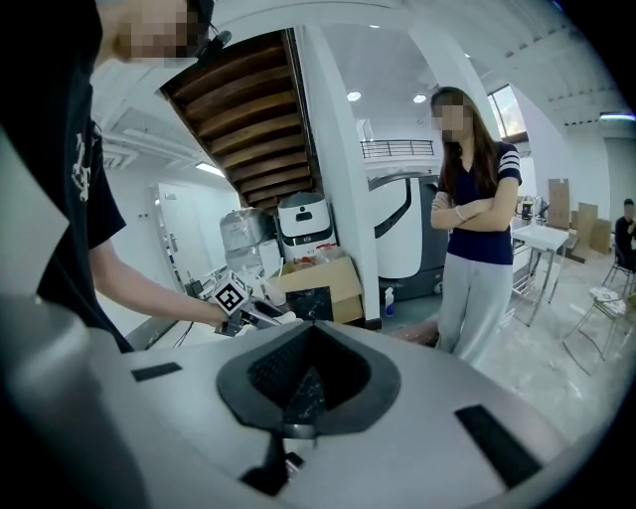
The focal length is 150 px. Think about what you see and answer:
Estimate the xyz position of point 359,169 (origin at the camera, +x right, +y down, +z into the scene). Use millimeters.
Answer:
(231, -439, 734)

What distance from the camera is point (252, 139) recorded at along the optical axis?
1522 millimetres

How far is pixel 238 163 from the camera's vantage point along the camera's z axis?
177.7cm

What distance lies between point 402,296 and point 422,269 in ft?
0.940

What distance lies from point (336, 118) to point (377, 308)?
1.201m

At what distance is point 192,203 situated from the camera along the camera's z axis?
8.538 ft

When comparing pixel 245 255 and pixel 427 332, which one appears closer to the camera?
pixel 427 332

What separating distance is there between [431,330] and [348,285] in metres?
0.701

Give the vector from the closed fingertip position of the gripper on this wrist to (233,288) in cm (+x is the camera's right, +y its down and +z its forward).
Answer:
(-18.8, 3.6, 21.3)

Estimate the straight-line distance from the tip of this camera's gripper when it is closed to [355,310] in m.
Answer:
1.014

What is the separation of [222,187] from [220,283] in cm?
464.7

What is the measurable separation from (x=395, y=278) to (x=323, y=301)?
34.31 inches

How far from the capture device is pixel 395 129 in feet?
15.259

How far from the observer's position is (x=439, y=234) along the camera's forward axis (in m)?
1.013

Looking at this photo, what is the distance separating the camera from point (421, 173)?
95.6cm

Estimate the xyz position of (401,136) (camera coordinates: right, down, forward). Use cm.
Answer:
(352.0, -469.4, 478.4)

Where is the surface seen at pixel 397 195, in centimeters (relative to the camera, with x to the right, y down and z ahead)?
(60.7, -41.8, 101.2)

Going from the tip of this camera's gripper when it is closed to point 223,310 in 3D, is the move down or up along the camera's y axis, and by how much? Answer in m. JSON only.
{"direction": "down", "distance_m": 0.094}

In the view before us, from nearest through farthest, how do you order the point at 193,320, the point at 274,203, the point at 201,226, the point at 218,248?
the point at 193,320, the point at 274,203, the point at 201,226, the point at 218,248

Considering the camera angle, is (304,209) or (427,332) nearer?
(427,332)

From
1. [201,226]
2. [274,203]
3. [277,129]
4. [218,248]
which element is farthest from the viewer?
[218,248]

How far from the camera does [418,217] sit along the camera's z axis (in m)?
1.011

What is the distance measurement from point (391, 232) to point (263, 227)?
1.405 meters

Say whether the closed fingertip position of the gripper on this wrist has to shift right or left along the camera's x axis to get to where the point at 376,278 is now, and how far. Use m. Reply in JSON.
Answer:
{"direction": "right", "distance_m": 0.382}

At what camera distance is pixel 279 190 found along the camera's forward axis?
8.040 feet

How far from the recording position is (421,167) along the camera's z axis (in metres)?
5.118

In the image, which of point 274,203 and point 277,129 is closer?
point 277,129
